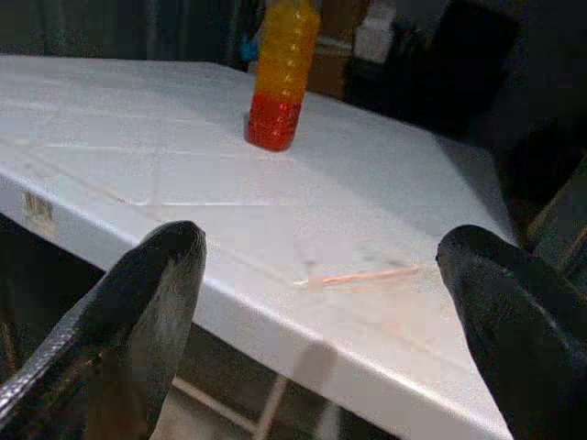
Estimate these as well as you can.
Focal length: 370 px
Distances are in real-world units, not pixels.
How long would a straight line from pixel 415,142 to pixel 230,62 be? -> Around 586 mm.
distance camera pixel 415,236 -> About 355 mm from the camera.
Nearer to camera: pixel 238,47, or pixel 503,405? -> pixel 503,405
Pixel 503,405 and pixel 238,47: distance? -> Around 1107 mm, point to point.
